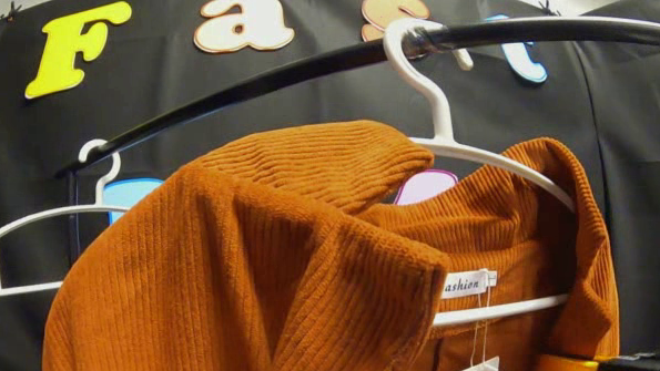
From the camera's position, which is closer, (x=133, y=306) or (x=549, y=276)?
(x=133, y=306)

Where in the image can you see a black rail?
[562, 31]

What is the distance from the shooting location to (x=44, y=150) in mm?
648

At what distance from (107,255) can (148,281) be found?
2.1cm

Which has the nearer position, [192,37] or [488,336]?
[488,336]

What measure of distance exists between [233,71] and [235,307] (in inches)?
30.24

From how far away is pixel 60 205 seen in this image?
635mm

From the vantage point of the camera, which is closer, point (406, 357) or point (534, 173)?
point (406, 357)

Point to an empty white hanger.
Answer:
(30, 245)

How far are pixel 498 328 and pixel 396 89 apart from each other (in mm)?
707

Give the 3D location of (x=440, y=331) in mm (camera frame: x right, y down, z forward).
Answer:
(71, 97, 192)

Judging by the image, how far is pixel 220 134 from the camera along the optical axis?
733 mm

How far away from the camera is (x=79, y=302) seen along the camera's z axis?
0.106 meters

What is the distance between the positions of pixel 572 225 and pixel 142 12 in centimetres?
103.7

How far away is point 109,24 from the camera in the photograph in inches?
29.20

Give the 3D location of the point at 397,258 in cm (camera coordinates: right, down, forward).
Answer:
(2.1, 2.4, 10.3)

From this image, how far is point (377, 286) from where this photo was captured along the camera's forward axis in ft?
0.344

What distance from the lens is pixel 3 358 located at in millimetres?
501

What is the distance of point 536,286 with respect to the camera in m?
0.223

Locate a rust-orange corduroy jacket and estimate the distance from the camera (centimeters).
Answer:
[241,306], 11.4 centimeters
